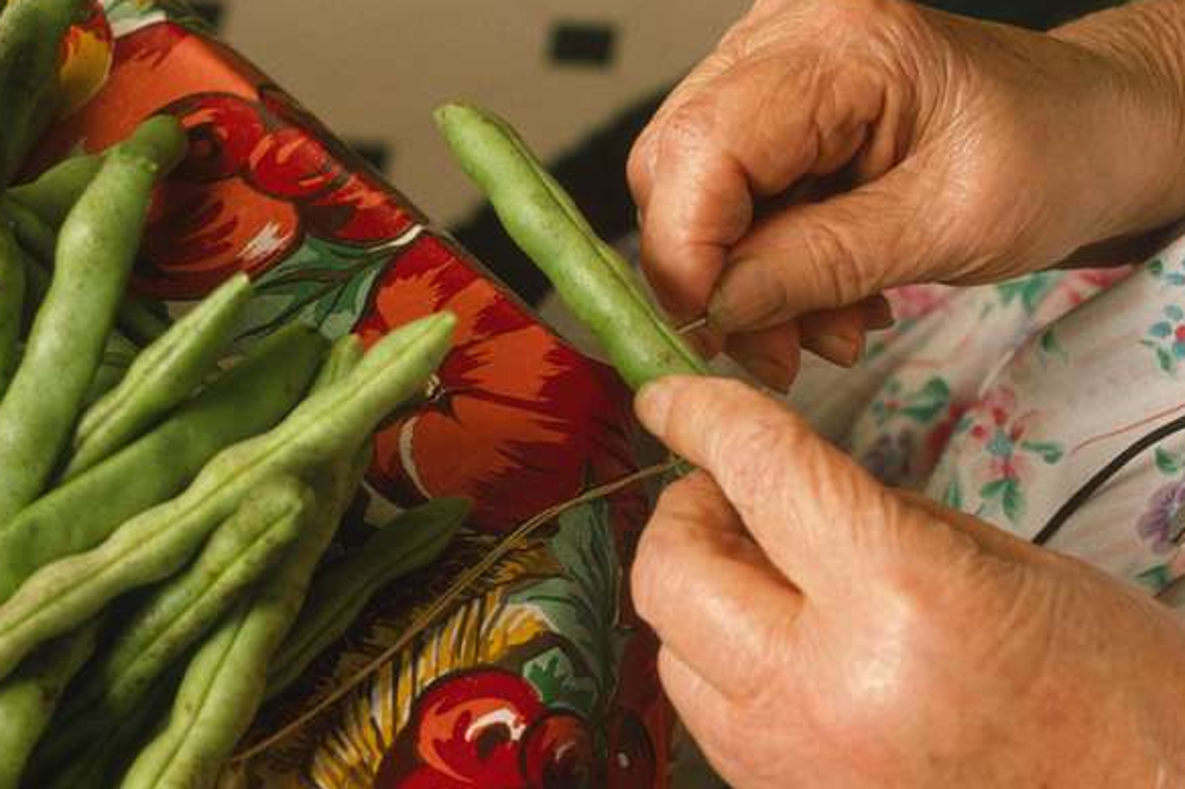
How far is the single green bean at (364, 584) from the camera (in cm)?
100.4
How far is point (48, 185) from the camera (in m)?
1.041
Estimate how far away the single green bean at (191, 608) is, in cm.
96.4
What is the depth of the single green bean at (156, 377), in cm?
97.8
